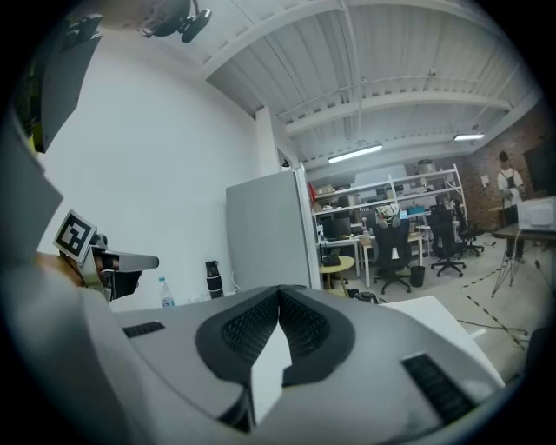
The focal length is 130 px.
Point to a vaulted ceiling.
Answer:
[391, 62]

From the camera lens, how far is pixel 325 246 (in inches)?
103.00

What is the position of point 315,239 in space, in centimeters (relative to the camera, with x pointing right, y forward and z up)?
(20.1, 69.7, -10.6)

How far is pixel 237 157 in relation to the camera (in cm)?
120.0

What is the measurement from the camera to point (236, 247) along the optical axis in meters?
0.820

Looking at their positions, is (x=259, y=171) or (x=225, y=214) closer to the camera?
(x=225, y=214)

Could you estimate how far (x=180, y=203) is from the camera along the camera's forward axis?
67.3 cm

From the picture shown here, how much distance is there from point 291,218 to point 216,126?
1104 millimetres

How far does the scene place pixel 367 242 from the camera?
1.910m

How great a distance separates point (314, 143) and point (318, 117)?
0.957 meters

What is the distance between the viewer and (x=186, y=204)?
0.707 metres

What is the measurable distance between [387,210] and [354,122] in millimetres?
1852

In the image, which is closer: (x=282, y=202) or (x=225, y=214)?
(x=282, y=202)

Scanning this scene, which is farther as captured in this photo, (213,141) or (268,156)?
(268,156)

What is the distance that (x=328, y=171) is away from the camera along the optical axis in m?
3.587

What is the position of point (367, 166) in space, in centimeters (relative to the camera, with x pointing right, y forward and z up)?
(245.5, 306.7, 148.3)

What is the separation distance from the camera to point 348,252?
2788 millimetres

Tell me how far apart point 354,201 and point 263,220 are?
10.349 feet
